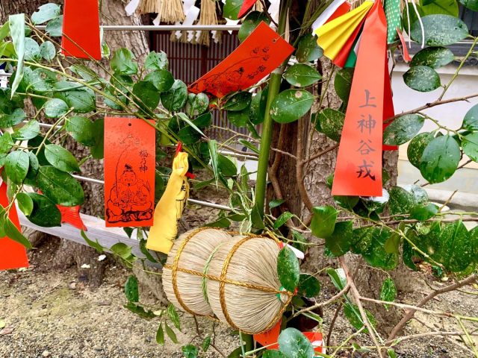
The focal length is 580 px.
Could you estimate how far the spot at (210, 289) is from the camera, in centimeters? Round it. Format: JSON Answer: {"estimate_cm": 82}
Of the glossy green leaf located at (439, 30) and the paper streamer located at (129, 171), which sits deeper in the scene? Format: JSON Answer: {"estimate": "paper streamer"}
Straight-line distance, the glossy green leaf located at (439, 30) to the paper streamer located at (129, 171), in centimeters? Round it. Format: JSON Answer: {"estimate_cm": 48}
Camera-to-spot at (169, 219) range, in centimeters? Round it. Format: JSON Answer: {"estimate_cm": 91}
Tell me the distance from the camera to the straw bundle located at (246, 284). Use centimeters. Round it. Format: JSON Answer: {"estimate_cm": 79}
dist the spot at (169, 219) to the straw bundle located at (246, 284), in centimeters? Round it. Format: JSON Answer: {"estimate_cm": 19}
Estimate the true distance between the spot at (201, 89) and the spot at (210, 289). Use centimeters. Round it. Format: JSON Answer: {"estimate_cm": 31}
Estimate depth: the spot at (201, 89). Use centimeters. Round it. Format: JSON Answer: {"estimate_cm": 92}
